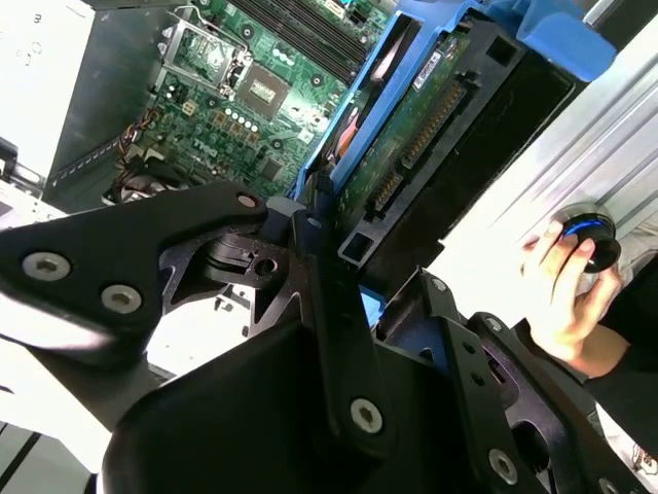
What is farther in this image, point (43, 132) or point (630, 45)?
point (630, 45)

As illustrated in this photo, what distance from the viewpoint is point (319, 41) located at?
0.363 meters

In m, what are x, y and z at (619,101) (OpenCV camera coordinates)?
(0.286, -0.141, 0.394)

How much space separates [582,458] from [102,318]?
96 millimetres

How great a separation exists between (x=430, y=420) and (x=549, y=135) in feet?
1.385

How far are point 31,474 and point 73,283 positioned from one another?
6.916 feet

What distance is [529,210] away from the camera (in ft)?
1.512

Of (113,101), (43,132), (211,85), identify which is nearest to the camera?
(43,132)

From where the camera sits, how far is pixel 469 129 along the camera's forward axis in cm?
11.2

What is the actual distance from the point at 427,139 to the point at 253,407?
8.5 cm

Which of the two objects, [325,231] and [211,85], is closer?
[325,231]

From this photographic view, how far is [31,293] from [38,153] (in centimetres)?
28.9

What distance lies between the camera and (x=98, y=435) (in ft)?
0.201

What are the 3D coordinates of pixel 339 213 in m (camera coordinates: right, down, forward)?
(0.004, -0.011, 0.142)

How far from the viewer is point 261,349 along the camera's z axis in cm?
7.6

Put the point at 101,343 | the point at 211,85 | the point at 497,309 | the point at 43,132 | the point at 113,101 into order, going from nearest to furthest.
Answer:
the point at 101,343, the point at 43,132, the point at 113,101, the point at 211,85, the point at 497,309

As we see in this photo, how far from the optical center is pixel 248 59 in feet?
1.239

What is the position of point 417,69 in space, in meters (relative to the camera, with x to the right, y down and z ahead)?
(0.028, -0.055, 0.126)

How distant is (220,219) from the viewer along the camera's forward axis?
10.0cm

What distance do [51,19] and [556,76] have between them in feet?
0.915

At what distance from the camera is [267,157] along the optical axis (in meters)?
0.429

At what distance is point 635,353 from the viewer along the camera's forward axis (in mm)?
642

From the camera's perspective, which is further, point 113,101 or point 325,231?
point 113,101
